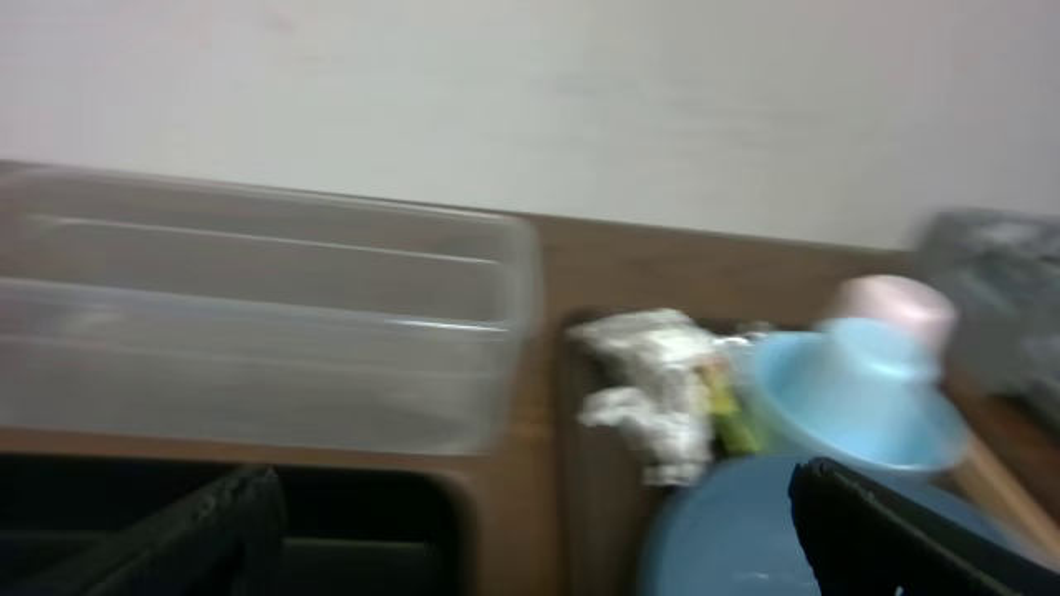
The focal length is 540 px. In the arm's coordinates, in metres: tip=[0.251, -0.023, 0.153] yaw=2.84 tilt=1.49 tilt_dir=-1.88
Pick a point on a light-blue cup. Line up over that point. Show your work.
Light-blue cup: at (848, 403)
Where the gripper would land: below the image
Offset right in the image ≈ 0.191 m
Offset up in the image ≈ 0.158 m
Image right, in the arm's axes = (cos(yaw), sin(yaw)) = (cos(2.84), sin(2.84)) = (-0.955, 0.297)
Image up, in the arm's axes = (-sin(yaw), cos(yaw)) = (-0.297, -0.955)
Move = offset right · image right + offset up · image up = 0.191 · (-0.955, 0.297) + 0.158 · (-0.297, -0.955) = (-0.229, -0.094) m
Goal = tip + move = (0.251, -0.023) + (-0.229, -0.094) = (0.022, -0.117) m
Length of the move = √((-0.229)² + (-0.094)²) = 0.248 m
Lined up already (within 0.02 m)? 0.248 ≥ 0.02, so no
